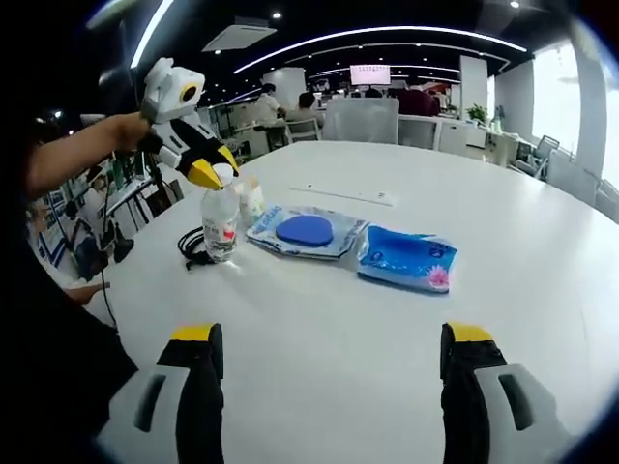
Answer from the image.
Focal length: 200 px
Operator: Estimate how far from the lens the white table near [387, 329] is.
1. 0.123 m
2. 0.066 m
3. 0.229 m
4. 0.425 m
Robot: 3
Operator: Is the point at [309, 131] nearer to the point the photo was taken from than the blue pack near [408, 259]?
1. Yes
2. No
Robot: 2
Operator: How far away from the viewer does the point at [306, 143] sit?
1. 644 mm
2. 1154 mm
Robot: 2
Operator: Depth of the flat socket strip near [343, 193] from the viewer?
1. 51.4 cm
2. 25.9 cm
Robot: 1
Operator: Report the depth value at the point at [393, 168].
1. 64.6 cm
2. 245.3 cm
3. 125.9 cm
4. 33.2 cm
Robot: 1
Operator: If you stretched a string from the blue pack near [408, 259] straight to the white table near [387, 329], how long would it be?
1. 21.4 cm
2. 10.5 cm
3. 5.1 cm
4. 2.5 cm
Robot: 2
